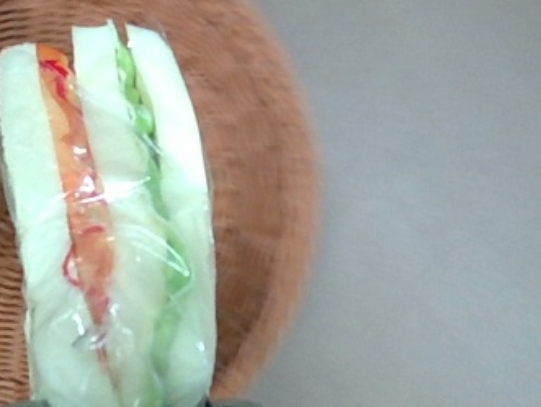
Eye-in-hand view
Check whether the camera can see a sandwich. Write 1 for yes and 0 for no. 1
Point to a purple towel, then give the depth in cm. I can't tell, because I don't see any purple towel.
